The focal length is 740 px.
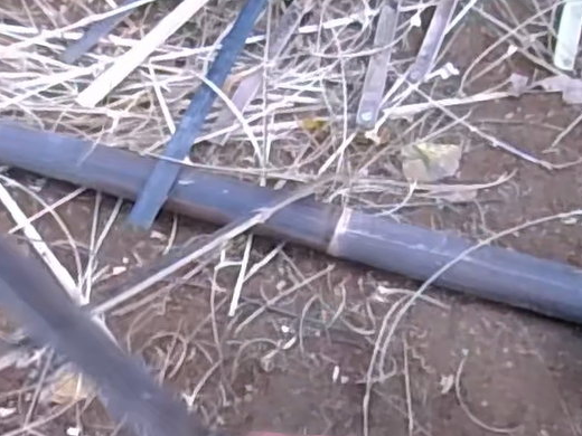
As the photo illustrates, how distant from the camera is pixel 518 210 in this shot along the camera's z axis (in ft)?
3.12

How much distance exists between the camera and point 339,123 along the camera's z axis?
3.349 ft

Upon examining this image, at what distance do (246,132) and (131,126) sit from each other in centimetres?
16.2

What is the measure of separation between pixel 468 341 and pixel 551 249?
0.18m

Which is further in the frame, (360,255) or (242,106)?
(242,106)

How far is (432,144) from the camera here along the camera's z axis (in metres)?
1.00

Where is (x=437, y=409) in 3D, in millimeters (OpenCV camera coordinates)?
(155, 202, 809)

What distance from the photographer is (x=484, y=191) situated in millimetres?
964

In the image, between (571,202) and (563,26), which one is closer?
(571,202)

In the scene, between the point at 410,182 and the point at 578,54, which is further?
the point at 578,54

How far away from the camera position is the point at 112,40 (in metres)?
1.11

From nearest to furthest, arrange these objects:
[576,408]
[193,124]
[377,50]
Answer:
1. [576,408]
2. [193,124]
3. [377,50]

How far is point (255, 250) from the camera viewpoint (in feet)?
3.03

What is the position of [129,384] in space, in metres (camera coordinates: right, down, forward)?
(-0.079, 0.080, 0.376)

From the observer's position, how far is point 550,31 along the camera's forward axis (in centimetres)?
111.2

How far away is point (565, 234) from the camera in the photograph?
3.071 ft

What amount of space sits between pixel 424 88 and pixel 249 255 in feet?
1.19

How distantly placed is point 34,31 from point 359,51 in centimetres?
49.6

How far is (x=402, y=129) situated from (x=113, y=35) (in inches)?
18.18

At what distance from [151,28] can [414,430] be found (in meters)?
0.69

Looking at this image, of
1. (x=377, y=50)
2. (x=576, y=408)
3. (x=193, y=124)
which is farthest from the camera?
(x=377, y=50)

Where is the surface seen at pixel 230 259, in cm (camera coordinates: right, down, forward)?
(-7.3, 4.9, 90.3)

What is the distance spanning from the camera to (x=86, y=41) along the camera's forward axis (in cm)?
111.3
